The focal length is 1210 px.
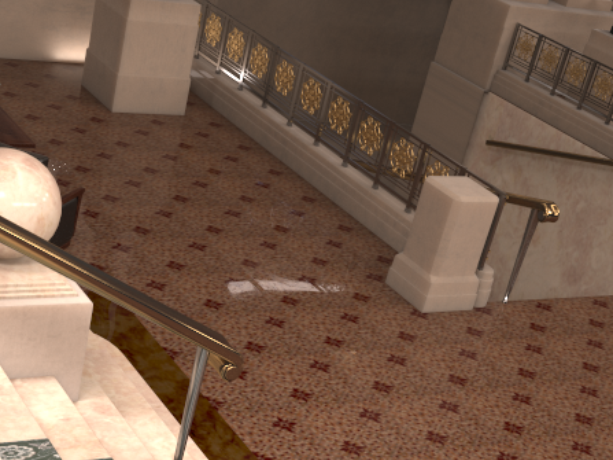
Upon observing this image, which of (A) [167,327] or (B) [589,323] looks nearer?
(A) [167,327]

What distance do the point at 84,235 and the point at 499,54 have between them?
7605 millimetres

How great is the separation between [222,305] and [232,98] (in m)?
3.90

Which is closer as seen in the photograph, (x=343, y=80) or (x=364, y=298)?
(x=364, y=298)

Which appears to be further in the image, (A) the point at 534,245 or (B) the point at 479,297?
(A) the point at 534,245

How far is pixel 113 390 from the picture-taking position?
595 cm

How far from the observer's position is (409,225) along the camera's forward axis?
8.98 m

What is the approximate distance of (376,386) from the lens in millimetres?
6985

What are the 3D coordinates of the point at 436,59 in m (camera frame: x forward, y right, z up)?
(15.20, 1.57, 2.02)

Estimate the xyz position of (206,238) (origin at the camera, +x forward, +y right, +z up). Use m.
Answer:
(8.45, -0.70, -0.06)

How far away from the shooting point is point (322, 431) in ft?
20.9

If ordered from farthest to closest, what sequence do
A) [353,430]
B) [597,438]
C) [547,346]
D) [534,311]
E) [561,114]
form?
[561,114] → [534,311] → [547,346] → [597,438] → [353,430]

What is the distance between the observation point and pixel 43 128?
9.75m

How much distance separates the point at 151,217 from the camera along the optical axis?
28.1 feet

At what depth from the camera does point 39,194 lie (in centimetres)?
520

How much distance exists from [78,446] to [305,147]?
5529mm

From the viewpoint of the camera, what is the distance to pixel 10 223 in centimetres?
434

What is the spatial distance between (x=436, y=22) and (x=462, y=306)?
15554mm

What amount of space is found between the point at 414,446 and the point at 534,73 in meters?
9.07

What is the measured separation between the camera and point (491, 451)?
21.6 feet

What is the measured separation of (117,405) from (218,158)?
4.47 m

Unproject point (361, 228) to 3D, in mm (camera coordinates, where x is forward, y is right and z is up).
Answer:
(9327, 414, 1)

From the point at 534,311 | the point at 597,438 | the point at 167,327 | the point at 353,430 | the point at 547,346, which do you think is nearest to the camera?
the point at 167,327
